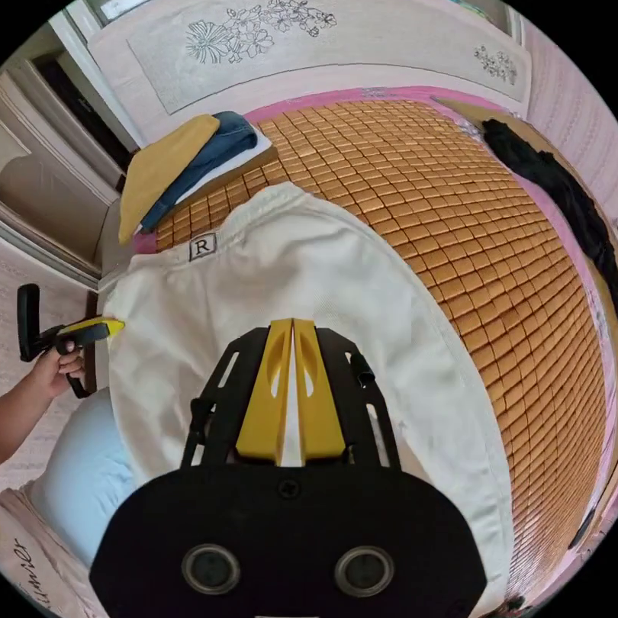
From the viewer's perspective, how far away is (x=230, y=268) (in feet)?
0.812

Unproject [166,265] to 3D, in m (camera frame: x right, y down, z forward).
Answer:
(-0.199, -0.064, 0.258)

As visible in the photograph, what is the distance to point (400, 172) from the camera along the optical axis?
302 millimetres

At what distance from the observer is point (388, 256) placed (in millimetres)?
222

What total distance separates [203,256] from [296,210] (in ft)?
0.447

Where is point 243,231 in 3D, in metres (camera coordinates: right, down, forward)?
(-0.084, -0.101, 0.260)

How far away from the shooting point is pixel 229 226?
0.872ft

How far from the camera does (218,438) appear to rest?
0.056 meters

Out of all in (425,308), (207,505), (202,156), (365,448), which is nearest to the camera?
(207,505)

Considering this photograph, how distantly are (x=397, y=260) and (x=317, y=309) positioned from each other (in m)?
0.105

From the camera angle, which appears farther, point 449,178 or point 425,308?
point 449,178

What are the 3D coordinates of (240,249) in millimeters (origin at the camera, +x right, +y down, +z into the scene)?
(-84, -75, 253)

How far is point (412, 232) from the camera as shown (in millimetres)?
258

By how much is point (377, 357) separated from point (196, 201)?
0.385 meters

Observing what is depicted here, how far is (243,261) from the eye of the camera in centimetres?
24.6

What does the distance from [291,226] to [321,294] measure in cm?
9.4

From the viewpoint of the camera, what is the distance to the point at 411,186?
0.289 metres

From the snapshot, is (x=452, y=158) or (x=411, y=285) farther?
(x=452, y=158)

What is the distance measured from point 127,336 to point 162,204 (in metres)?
0.241

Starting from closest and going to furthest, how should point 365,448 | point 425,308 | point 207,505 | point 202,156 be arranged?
point 207,505 < point 365,448 < point 425,308 < point 202,156

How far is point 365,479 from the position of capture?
4.4 centimetres

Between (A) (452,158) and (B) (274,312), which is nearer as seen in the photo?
(B) (274,312)

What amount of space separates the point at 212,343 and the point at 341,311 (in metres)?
0.141
